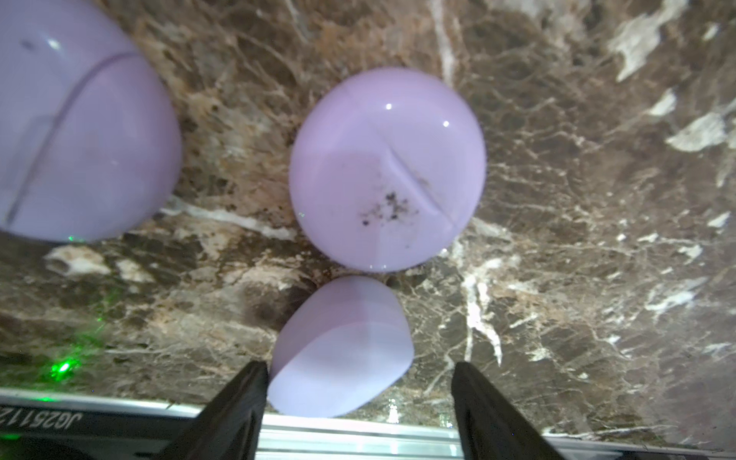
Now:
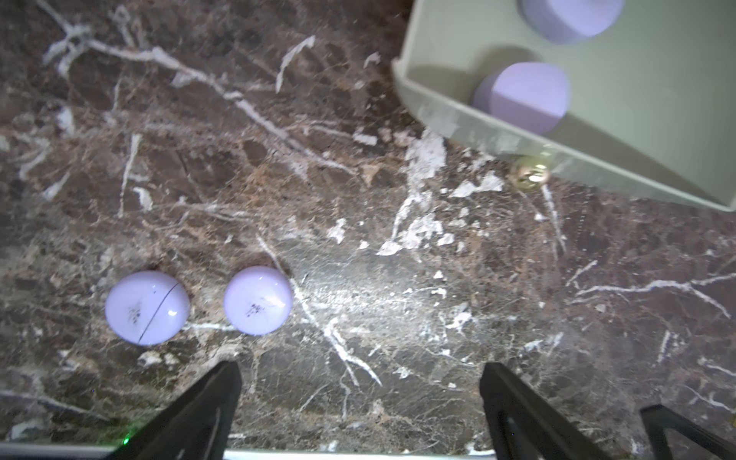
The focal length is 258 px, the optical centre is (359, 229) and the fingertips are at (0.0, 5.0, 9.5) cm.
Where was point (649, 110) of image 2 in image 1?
out of view
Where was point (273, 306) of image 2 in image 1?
[438, 212]
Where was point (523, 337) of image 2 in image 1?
[716, 337]
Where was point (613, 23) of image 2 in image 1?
out of view
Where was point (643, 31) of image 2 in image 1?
out of view
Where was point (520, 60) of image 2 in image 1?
out of view
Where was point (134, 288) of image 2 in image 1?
out of view
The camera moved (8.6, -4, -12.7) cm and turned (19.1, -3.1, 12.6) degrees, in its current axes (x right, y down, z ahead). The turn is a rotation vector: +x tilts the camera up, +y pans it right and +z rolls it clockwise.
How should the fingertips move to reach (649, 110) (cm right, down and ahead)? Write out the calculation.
In image 1: out of view, so can't triangulate
Depth ~ 17.5 cm
Right of the camera ~ 19.8 cm
Down from the camera ~ -7.6 cm
From the fingertips = (right, down, depth) - fingertips = (19.8, -7.6, 17.5) - (0.0, 5.0, 9.5) = (19.8, -12.6, 8.0) cm
Between the fingers? no
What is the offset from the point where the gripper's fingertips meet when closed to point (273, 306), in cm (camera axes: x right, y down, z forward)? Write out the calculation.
In image 1: (438, 212)
Lens distortion: small
With the camera's turn undone = (438, 212) rotated by (-19.1, 3.1, -12.6) degrees = (459, 280)
Shift in x = 459 - 273 = 186 px
Pixels from centre = 459 - 359 = 100 px
Depth = (focal length * move right - pixels from centre * move ahead) / shift = (258 * 8.6 - 100 * (-12.7)) / 186 = (2218.8 - (-1270)) / 186 = 3488.8 / 186 = 18.8 cm
Right of the camera ~ -6.3 cm
Down from the camera ~ 5.3 cm
From the fingertips = (right, down, depth) - fingertips = (-6.3, 5.3, 18.8) - (0.0, 5.0, 9.5) = (-6.3, 0.3, 9.3) cm
Between the fingers? no
